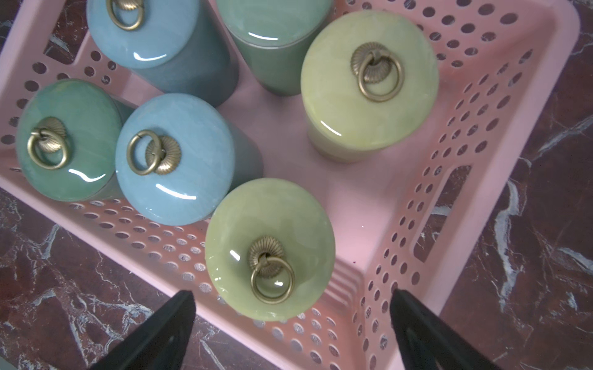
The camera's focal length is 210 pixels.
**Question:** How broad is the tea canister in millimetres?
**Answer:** Roughly 78 millimetres.

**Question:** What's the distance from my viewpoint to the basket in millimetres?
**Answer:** Roughly 140 millimetres.

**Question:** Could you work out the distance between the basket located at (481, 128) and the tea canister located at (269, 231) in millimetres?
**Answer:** Roughly 155 millimetres.

